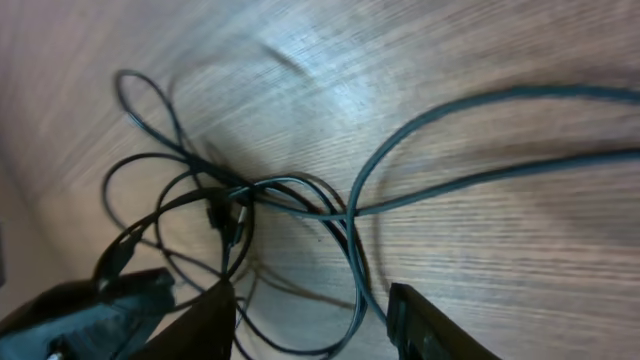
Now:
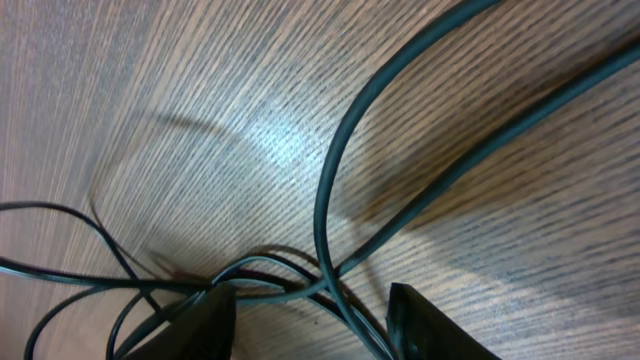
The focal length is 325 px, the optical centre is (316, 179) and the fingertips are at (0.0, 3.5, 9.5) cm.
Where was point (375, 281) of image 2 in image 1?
[376, 228]
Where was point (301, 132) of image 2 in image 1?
[372, 108]
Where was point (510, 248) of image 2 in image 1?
[476, 242]
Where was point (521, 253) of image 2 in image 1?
[481, 247]
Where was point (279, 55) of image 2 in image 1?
[382, 49]
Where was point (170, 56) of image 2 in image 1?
[297, 6]
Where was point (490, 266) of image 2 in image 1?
[458, 247]
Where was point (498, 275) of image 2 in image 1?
[460, 255]
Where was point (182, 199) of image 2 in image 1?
[253, 114]
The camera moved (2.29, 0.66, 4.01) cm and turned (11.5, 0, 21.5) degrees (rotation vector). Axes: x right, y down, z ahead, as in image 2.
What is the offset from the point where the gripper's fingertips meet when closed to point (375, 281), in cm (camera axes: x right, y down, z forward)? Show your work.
Same point in image 1: (376, 228)
Lens distortion: small
Corrected for the turn = (376, 228) rotated by (-11.5, 0, -21.5) degrees = (406, 269)
Parallax in x = 406 - 375 = 31 px
Pixels from centre = 406 - 316 = 90 px
Depth = (focal length * move right - pixels from centre * move ahead) / parallax = (325 * 2.29 - 90 * 4.01) / 31 = (744.25 - 360.9) / 31 = 383.35 / 31 = 12.4 cm
Right of the camera = (x - centre x) * depth / focal length = (375 - 316) * 12.4 / 325 = 2.3 cm
Down from the camera = (y - centre y) * depth / focal length = (281 - 179) * 12.4 / 325 = 3.9 cm
From the fingertips = (right, down, depth) - fingertips = (2.3, 3.9, 12.4) - (0.0, 3.5, 9.5) = (2.3, 0.4, 2.9) cm
Would the fingertips close on that exact spot? no
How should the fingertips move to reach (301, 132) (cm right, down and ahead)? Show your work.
Same point in image 1: (372, 108)
Lens distortion: small
Corrected for the turn = (372, 108) rotated by (-11.5, 0, -21.5) degrees = (353, 158)
Parallax in x = 353 - 301 = 52 px
Pixels from centre = 353 - 316 = 37 px
Depth = (focal length * move right - pixels from centre * move ahead) / parallax = (325 * 2.29 - 37 * 4.01) / 52 = (744.25 - 148.37) / 52 = 595.88 / 52 = 11.5 cm
Right of the camera = (x - centre x) * depth / focal length = (301 - 316) * 11.5 / 325 = -0.5 cm
Down from the camera = (y - centre y) * depth / focal length = (132 - 179) * 11.5 / 325 = -1.7 cm
From the fingertips = (right, down, depth) - fingertips = (-0.5, -1.7, 11.5) - (0.0, 3.5, 9.5) = (-0.5, -5.2, 2.0) cm
Would the fingertips close on that exact spot? no
